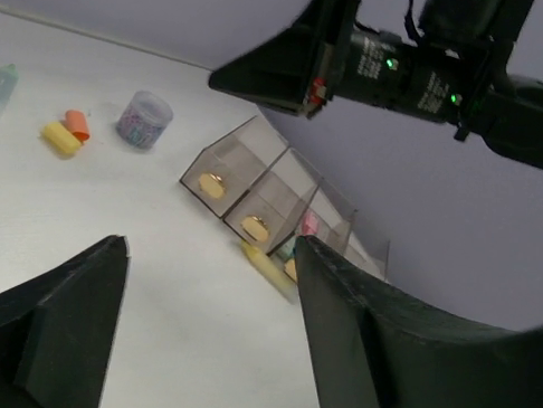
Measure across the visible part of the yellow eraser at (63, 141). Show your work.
True size ≈ 4.3 cm
Edge pixels: (46, 125), (75, 152)
Apparent size = √((75 - 46)² + (152 - 125)²) = 40 px
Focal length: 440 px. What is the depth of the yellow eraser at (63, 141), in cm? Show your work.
Distance from the camera = focal length × true size / apparent size = 440 × 4.3 / 40 = 47.3 cm
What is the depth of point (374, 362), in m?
0.073
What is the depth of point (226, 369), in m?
0.433
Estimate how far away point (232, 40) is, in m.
0.939
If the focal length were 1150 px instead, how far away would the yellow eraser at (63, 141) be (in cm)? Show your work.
Distance from the camera = focal length × true size / apparent size = 1150 × 4.3 / 40 = 123.6 cm
